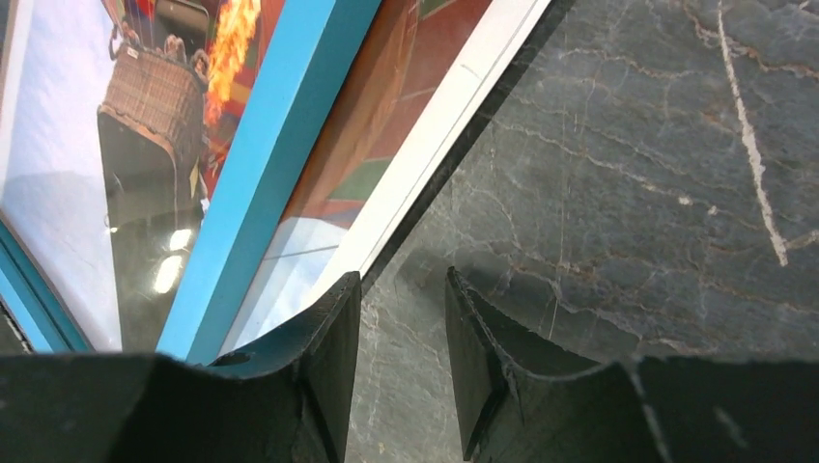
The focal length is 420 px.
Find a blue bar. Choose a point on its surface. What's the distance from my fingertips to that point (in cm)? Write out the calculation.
Where the fingertips would meet: pixel (402, 280), depth ≈ 15.0 cm
Blue bar: pixel (323, 26), depth ≈ 13.1 cm
Ahead = object depth - fingertip depth = 13.1 - 15.0 = -1.9 cm
Right of the fingertips ≈ -2.5 cm
Down from the fingertips ≈ -8.2 cm
Total distance = sqrt(ahead^2 + right^2 + down^2) = sqrt((-1.9)^2 + (-2.5)^2 + (-8.2)^2) = 8.8 cm
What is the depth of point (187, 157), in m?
0.209
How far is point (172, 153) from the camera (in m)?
0.214
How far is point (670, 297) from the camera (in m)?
0.121
